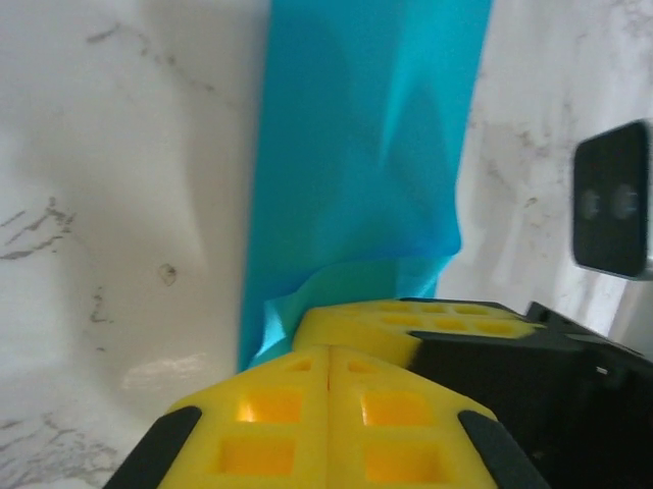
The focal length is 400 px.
the long strip near (356, 153) further from lens than point (227, 204)
(yes/no)
Answer: yes
whether point (531, 325) is farther from the viewer than point (437, 118)
(yes/no)
Answer: no
Which sits closer to the camera, point (81, 281) or point (651, 248), in this frame?
Answer: point (81, 281)
Which is closer to the camera if you compare point (568, 22) and point (600, 145)?
Answer: point (600, 145)
Quick check: how far is the long strip near (356, 153) from point (81, 281)?
Answer: 78mm
